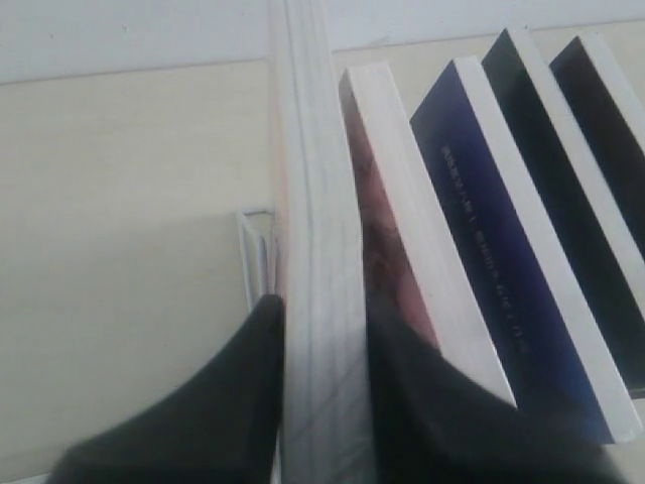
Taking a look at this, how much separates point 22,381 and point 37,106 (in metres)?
0.214

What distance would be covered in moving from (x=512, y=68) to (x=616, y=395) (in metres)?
0.132

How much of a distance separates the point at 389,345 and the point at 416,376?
0.038ft

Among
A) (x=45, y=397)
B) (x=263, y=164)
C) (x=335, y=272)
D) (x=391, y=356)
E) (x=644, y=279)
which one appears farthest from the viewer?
(x=263, y=164)

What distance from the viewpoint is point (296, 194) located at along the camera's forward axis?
11.3 centimetres

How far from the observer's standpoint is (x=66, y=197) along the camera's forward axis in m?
0.375

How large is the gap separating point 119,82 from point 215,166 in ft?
0.373

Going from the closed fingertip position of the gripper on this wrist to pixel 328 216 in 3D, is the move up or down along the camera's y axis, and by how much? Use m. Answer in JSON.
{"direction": "up", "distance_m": 0.033}

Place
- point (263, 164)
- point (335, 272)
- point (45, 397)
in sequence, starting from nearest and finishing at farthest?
point (335, 272), point (45, 397), point (263, 164)

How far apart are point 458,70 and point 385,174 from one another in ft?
0.210

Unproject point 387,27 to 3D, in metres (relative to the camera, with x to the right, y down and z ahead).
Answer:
(0.061, -0.174, 0.452)

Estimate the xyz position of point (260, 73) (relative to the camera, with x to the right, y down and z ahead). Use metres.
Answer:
(-0.054, -0.131, 0.443)

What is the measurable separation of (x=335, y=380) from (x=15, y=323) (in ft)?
1.041

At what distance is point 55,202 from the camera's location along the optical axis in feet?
1.221

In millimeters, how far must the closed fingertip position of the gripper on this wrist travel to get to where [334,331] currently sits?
24

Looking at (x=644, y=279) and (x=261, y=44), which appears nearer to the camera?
(x=644, y=279)

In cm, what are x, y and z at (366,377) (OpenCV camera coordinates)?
(0.7, 2.5, 7.8)

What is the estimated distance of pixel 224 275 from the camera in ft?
1.198

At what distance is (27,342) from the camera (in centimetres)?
33.1

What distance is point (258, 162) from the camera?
407mm

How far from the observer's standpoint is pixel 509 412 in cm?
6.7

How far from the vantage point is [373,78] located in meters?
0.191

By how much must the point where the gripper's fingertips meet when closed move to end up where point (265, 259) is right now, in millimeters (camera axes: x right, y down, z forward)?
(-43, -2, 255)

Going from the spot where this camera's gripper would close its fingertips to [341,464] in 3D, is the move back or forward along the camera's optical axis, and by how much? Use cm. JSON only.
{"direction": "back", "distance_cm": 2.8}

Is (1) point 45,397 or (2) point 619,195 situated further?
(1) point 45,397

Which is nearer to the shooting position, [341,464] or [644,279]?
[341,464]

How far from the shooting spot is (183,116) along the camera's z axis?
0.416 metres
